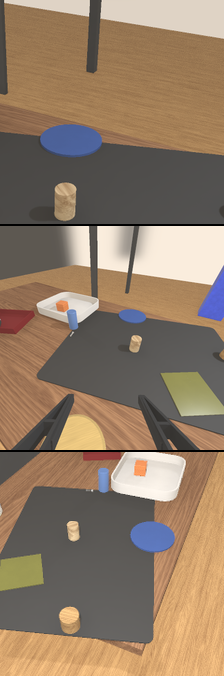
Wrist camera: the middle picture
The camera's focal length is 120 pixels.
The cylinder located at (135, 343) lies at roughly 316 mm from the camera.
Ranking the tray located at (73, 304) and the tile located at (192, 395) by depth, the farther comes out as the tray.
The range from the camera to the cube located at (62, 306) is 458 mm.
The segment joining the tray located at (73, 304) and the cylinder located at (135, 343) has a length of 360 mm.
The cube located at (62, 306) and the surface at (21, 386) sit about 313 mm from each other.
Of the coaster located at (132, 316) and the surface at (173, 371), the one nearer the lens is the surface at (173, 371).
